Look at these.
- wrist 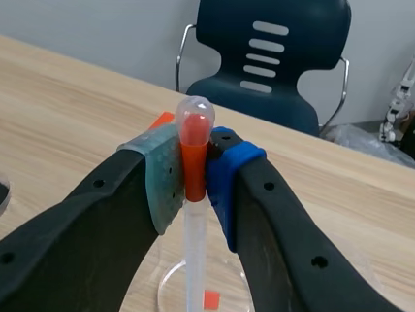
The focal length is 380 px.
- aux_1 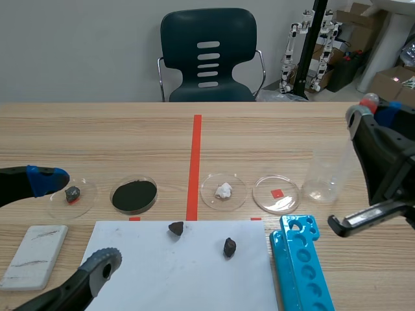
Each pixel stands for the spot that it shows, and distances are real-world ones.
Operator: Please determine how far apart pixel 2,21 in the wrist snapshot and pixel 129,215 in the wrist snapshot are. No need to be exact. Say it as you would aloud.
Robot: one thousand one hundred ninety-seven millimetres
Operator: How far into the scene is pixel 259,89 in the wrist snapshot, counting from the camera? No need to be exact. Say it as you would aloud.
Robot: one thousand two hundred forty-six millimetres
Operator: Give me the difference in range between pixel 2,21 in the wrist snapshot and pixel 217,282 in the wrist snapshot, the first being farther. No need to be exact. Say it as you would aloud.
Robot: six hundred ninety-one millimetres
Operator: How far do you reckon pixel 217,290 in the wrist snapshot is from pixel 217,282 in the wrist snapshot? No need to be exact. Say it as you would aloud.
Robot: ten millimetres
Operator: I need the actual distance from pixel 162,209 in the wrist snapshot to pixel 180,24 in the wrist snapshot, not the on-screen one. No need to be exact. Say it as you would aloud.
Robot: one thousand one hundred sixty-seven millimetres
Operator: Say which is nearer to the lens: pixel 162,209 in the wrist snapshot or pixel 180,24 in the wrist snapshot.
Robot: pixel 162,209 in the wrist snapshot
